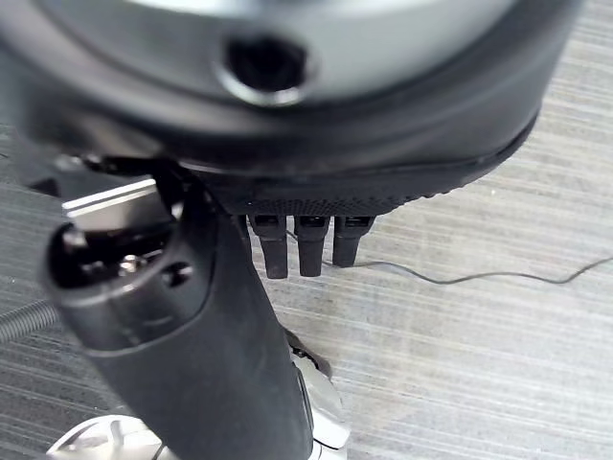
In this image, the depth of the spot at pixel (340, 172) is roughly 6.6cm.
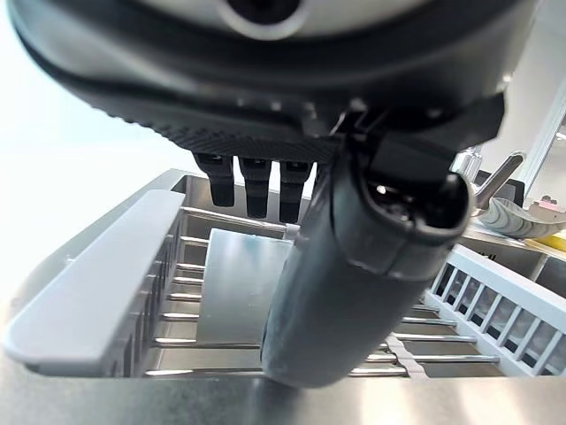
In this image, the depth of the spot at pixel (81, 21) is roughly 4.2cm.
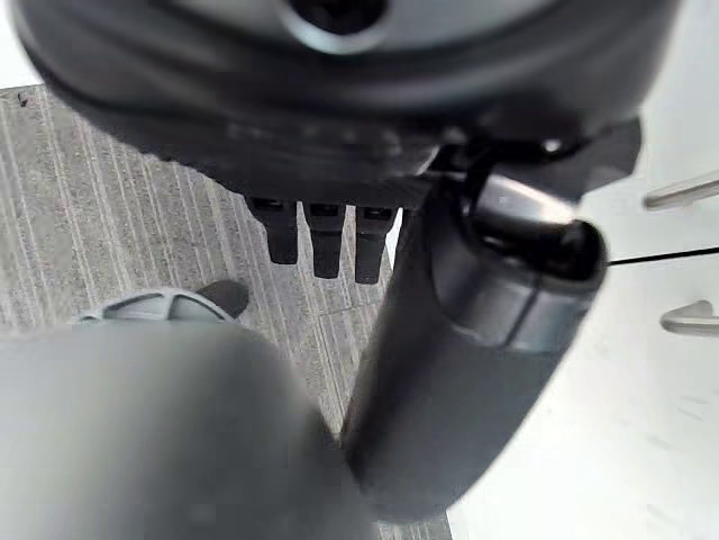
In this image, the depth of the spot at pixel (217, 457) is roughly 8.5cm.
